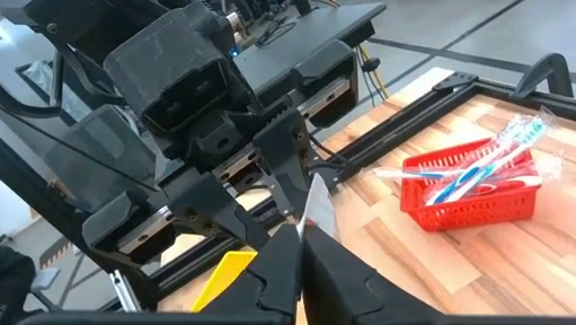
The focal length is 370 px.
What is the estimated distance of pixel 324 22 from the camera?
111.9 centimetres

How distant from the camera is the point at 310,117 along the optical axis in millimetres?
239

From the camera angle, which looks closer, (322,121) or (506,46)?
(322,121)

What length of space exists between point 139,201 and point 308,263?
142 millimetres

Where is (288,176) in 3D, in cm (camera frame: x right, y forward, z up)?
(0.0, 20.0, -0.8)

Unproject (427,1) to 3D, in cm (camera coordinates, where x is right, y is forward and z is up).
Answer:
(149.4, 404.4, 172.3)

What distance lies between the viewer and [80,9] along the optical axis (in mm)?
182

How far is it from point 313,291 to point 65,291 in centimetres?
351.9

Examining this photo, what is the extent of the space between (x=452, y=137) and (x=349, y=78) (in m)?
0.474

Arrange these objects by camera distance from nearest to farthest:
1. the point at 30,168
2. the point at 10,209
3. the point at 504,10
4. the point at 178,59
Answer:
the point at 178,59, the point at 30,168, the point at 504,10, the point at 10,209

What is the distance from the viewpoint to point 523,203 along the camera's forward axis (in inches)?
16.65

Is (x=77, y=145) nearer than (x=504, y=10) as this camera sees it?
Yes

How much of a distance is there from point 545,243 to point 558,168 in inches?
3.35

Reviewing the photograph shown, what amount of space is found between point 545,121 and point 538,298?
7.94 inches

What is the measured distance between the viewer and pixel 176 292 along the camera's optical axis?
26.51 inches

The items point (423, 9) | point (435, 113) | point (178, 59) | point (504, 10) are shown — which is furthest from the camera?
point (423, 9)

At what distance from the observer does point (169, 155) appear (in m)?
0.199

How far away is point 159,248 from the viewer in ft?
0.744

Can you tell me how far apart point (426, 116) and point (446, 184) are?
0.235 meters

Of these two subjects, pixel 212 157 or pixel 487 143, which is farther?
pixel 487 143

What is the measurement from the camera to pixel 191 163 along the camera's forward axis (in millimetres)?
197

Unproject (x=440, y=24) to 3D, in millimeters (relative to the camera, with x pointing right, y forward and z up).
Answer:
(1354, 3363, 1231)

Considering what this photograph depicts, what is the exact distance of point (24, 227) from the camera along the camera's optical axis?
4794 millimetres
